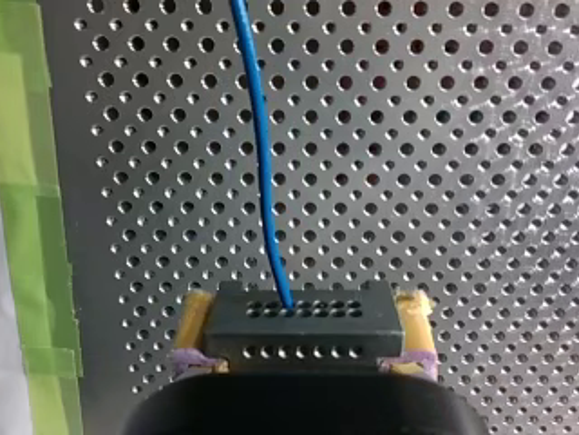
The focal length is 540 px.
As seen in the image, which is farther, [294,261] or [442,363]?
[442,363]

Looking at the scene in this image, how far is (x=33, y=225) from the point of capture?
363 mm

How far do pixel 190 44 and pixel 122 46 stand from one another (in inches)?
1.54

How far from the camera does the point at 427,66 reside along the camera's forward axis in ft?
1.06

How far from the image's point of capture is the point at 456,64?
0.32 meters

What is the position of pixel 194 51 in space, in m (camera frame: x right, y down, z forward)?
(-0.055, -0.095, 0.318)

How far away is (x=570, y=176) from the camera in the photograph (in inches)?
13.68

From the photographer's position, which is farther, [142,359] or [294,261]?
[142,359]

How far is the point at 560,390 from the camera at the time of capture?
417 mm

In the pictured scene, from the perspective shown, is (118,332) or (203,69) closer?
(203,69)

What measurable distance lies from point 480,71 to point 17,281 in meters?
0.33

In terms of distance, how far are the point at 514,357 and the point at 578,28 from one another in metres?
0.23

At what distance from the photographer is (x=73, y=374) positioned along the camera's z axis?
0.41 metres

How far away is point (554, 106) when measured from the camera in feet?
1.08

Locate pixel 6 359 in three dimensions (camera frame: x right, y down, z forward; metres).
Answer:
(-0.210, 0.106, 0.408)

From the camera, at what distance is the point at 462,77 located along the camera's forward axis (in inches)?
12.72

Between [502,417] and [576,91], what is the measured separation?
25.5 cm
